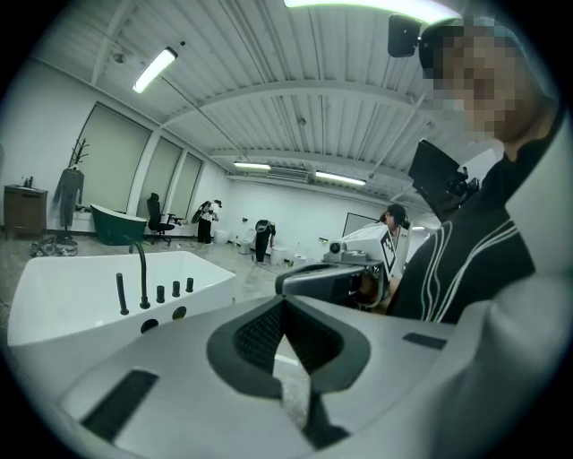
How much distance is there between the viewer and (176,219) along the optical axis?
3.312 metres

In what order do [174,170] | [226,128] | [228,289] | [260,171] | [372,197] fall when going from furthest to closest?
1. [260,171]
2. [372,197]
3. [174,170]
4. [226,128]
5. [228,289]

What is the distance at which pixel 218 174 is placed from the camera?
4.305 m

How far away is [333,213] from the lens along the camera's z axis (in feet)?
13.276

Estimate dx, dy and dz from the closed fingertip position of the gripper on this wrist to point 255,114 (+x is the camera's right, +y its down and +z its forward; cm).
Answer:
(-48.8, -203.5, 176.7)

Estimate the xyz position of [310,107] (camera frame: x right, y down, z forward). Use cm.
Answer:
(38.1, -175.2, 151.8)

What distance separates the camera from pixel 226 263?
9.301ft

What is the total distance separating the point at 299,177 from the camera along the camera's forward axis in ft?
12.100

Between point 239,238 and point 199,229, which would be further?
point 239,238

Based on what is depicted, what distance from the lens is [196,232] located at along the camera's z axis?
3992mm

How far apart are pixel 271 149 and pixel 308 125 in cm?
128.6

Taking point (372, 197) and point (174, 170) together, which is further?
point (372, 197)

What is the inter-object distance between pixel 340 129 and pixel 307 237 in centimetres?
305.6

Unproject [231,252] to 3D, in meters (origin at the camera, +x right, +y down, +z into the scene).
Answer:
(-1.516, 0.668, 3.746)

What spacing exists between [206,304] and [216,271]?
38.3 cm

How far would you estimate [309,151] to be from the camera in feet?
8.811

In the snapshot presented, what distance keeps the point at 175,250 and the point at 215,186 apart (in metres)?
2.715

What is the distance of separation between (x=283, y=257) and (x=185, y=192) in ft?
11.622

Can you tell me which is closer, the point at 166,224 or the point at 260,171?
the point at 166,224

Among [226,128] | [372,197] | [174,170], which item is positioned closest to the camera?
[226,128]

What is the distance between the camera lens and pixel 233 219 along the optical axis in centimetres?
483.5

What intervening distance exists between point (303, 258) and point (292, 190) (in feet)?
7.352

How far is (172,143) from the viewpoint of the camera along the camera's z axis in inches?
100.24

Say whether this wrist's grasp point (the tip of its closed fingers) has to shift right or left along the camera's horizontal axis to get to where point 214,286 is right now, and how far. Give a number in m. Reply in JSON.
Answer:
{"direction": "left", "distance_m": 0.503}

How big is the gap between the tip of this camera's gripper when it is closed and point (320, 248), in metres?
4.196

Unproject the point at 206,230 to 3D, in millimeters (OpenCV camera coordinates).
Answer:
(-2288, 42, 3681)

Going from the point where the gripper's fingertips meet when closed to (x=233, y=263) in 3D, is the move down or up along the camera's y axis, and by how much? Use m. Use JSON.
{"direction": "down", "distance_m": 0.728}
